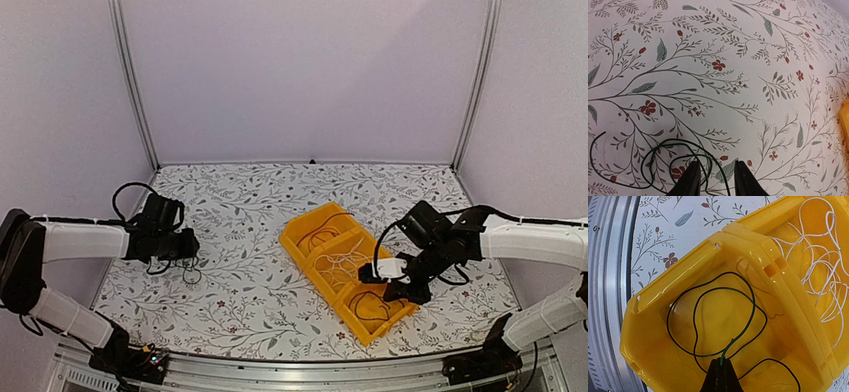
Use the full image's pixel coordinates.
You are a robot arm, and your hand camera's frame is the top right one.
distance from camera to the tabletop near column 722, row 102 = 6 inches
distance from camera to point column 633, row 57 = 5 inches
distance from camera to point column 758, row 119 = 6 inches
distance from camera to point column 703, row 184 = 5 inches
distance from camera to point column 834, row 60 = 9 inches
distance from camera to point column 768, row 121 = 6 inches
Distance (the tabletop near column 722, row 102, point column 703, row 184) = 4 inches
